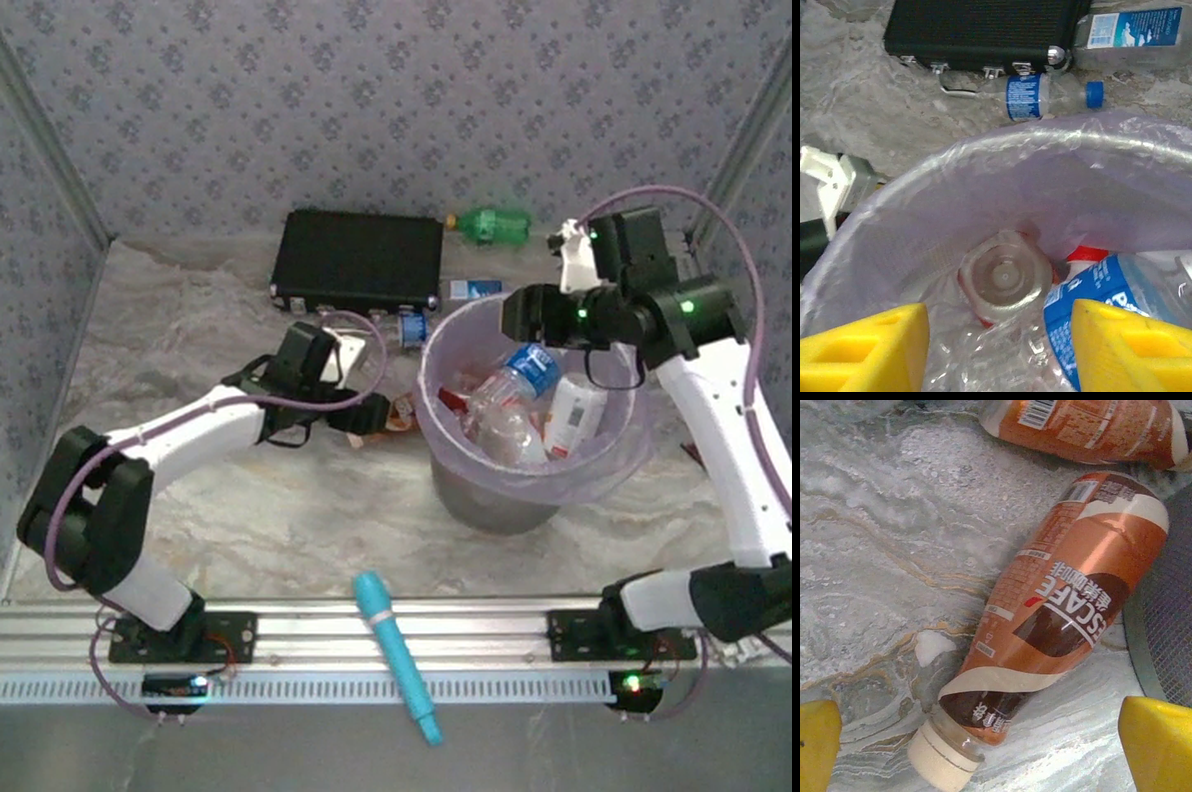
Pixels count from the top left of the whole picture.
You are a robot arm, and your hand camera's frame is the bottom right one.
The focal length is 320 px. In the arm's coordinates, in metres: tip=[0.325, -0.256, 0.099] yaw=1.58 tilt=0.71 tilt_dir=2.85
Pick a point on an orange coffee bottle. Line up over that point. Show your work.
Orange coffee bottle: at (1060, 604)
Spot straight below the gripper: (949, 701)
Error right in the picture: about 0.041 m
Error up in the picture: about 0.040 m
Picture right, in the arm's axes = (cos(yaw), sin(yaw)) = (cos(1.58), sin(1.58)) = (-0.009, 1.000)
Picture up, in the arm's axes = (-sin(yaw), cos(yaw)) = (-1.000, -0.009)
Move = error right * picture right + error up * picture up = 0.041 * (-0.009, 1.000) + 0.040 * (-1.000, -0.009) = (-0.040, 0.041) m
Target = tip + move = (0.325, -0.256) + (-0.040, 0.041) = (0.285, -0.215) m
Length of the move = sqrt((-0.040)^2 + 0.041^2) = 0.057 m
Already lined up (within 0.02 m)? 0.057 >= 0.02, so no
